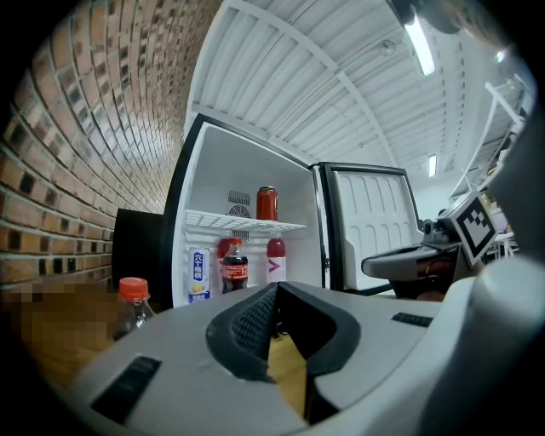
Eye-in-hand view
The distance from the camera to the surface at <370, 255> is 0.35 meters.
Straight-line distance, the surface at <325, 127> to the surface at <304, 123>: 0.38 meters.
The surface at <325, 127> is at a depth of 1.77 meters.
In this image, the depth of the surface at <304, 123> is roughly 1.71 meters.
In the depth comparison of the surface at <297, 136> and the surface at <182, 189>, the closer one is the surface at <182, 189>.
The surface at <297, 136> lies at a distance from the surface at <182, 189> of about 2.32 meters.
